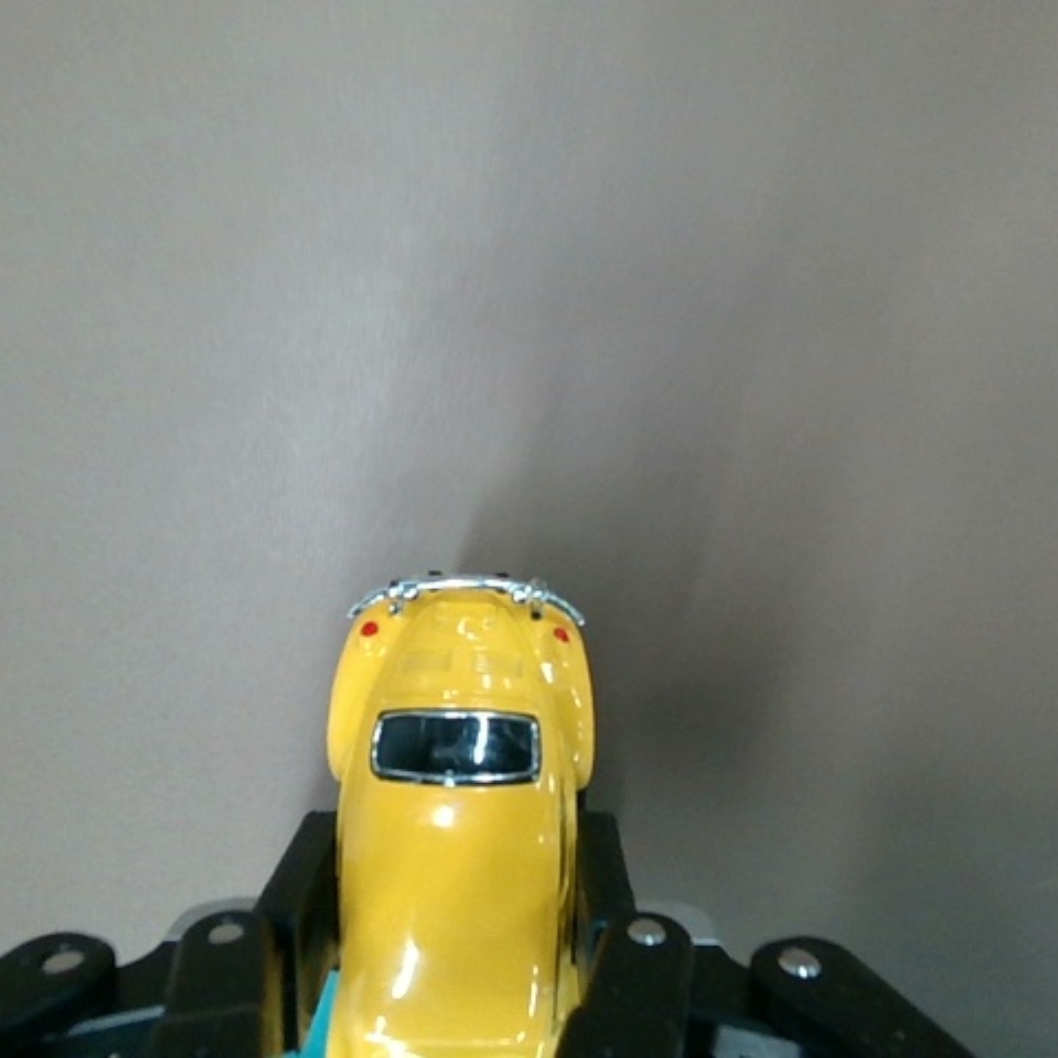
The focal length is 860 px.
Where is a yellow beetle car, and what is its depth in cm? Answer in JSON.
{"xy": [463, 688], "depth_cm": 13.8}
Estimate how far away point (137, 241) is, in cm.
23.1
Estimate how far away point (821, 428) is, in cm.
24.7
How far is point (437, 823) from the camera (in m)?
0.130
